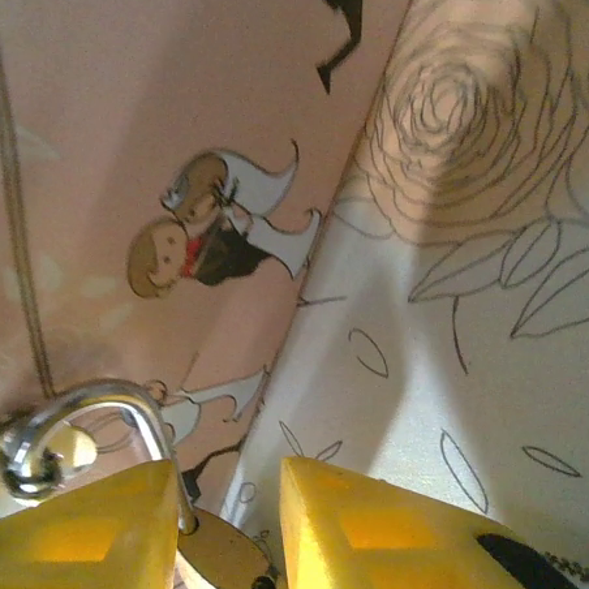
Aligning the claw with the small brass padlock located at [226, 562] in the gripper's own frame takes 0 cm left and 2 cm down.
